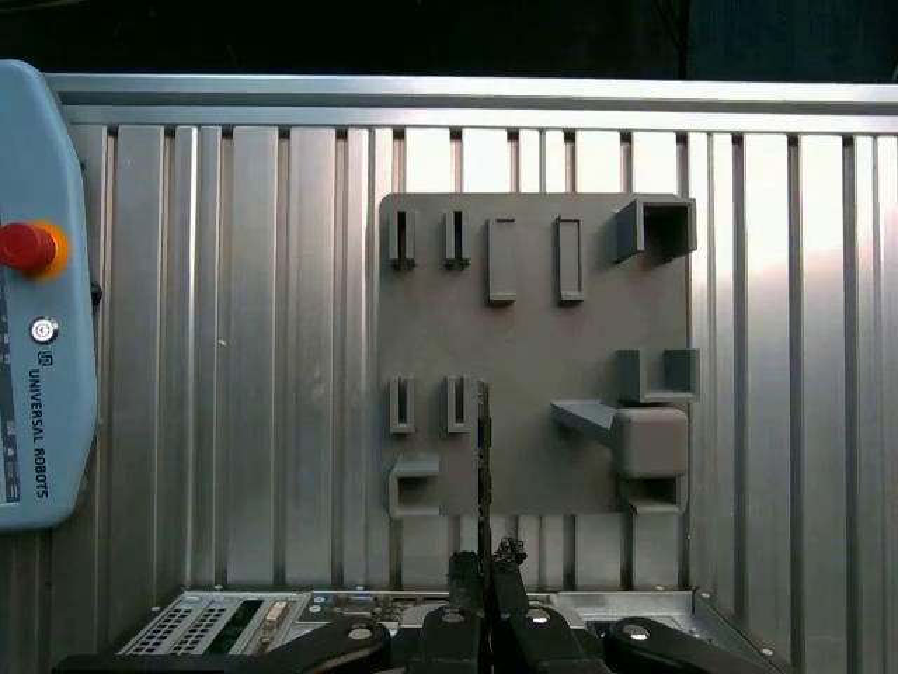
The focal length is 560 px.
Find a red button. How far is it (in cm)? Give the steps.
Position in the image: (25, 245)
Edge pixels: (28, 223), (28, 271)
Size in pixels = 271 − 223 = 48 px
Physical size ≈ 2.8 cm
Depth = focal length × physical size ÷ size in pixels = 560 × 2.8 ÷ 48 = 32.7 cm
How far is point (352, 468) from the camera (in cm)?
37.7
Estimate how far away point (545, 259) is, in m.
0.375
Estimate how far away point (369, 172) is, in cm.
38.4
